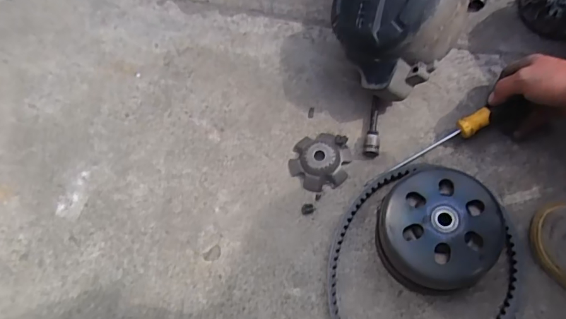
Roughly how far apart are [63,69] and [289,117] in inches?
13.92

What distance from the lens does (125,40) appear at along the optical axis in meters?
0.720

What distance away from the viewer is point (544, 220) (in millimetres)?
485

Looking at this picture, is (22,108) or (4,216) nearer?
(4,216)

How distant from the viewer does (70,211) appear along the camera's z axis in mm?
613

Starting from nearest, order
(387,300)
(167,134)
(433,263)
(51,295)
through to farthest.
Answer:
(433,263) < (387,300) < (51,295) < (167,134)

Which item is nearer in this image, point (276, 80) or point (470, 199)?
point (470, 199)

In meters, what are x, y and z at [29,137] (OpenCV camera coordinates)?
(-0.362, -0.032, 0.669)

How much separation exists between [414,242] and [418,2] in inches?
10.43

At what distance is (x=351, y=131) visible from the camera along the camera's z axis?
60.1cm

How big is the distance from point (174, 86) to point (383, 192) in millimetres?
348

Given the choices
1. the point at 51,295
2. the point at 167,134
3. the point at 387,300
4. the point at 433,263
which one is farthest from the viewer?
the point at 167,134

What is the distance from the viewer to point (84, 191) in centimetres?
62.2

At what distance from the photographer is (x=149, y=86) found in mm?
687

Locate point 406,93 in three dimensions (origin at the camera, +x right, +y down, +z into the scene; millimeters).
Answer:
(162, -87, 571)

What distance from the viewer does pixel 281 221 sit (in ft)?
1.878

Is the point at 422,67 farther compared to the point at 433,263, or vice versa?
the point at 422,67

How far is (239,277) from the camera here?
0.550m

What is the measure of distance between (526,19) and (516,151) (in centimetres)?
20.9

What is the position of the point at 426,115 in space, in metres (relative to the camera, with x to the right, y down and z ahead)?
(0.199, -0.061, 0.598)

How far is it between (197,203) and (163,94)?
18.8 centimetres

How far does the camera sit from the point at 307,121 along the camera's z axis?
2.026 ft

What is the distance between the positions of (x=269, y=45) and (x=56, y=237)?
393 millimetres
